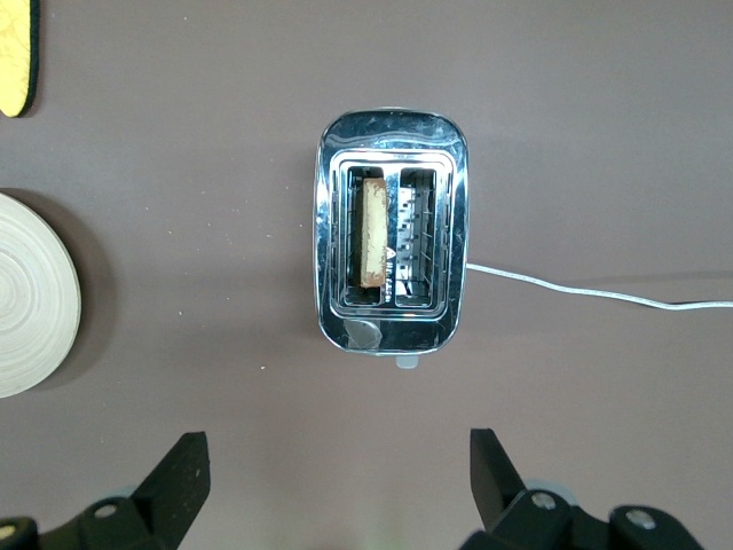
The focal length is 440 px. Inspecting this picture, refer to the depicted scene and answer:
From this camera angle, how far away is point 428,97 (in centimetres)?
58.8

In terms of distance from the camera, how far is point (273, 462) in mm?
674

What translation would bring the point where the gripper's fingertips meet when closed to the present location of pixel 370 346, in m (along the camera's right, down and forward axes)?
(0.012, 0.012, 0.295)

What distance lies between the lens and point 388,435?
664mm

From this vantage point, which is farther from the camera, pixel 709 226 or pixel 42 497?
pixel 42 497

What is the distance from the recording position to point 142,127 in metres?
0.603

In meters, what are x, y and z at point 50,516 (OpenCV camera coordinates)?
(-0.505, 0.380, 0.697)

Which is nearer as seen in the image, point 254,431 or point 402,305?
point 402,305

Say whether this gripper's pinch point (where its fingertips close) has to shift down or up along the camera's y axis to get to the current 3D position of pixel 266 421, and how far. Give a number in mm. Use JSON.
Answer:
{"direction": "down", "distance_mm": 157}

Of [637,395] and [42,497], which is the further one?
[42,497]

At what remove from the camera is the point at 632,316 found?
627 mm

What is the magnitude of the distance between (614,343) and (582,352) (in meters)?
0.047

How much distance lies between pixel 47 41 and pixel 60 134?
0.391 feet

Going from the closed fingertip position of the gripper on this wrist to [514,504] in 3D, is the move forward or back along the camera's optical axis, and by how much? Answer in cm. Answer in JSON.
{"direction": "back", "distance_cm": 5.8}

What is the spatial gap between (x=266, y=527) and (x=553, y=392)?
489 mm

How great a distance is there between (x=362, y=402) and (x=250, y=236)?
0.956 feet

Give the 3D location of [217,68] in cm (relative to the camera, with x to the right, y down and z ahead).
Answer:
(-20.4, -27.9, 58.8)

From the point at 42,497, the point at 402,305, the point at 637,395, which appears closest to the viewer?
the point at 402,305

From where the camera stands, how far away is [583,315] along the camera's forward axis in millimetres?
629

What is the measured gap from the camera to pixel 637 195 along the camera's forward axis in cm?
60.1

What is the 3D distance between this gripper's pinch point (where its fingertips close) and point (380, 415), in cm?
51.7

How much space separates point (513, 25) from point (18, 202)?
2.299ft

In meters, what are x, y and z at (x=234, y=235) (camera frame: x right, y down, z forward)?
(-0.190, -0.058, 0.623)

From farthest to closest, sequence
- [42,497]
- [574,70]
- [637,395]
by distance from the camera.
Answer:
1. [42,497]
2. [637,395]
3. [574,70]

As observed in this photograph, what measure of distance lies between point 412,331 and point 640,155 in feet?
1.359

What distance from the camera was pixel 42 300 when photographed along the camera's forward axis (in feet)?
2.024

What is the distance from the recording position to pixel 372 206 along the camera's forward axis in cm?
41.2
